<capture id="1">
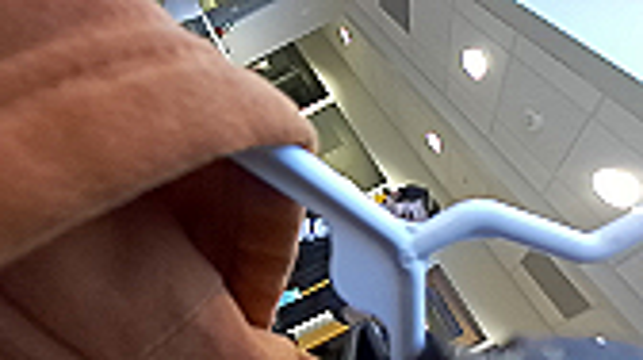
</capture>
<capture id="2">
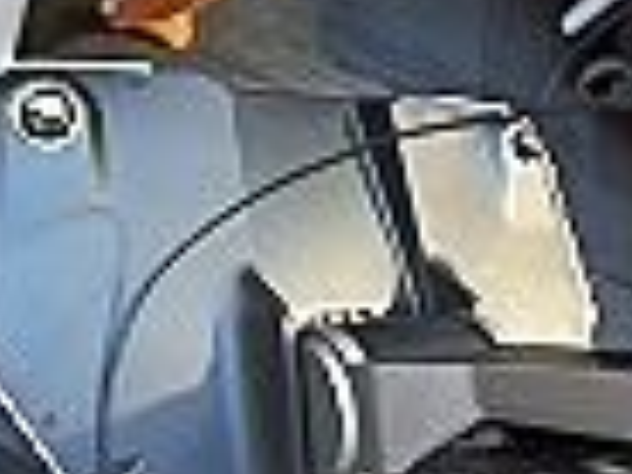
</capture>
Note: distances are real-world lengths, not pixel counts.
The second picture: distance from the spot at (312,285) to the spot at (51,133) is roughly 27 centimeters
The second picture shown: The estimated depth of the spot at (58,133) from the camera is 45 centimeters.
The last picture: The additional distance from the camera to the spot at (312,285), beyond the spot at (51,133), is 13 centimeters.
